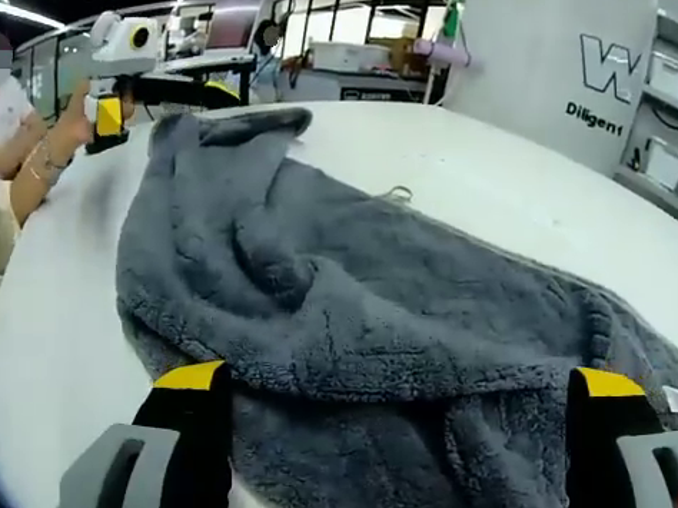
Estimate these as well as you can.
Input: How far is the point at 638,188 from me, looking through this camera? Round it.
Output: It's roughly 134 centimeters from the lens.
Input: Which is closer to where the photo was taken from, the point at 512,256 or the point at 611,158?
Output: Should be the point at 512,256.
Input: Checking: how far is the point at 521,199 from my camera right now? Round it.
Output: Around 34 centimeters.
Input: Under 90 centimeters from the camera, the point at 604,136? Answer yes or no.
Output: No
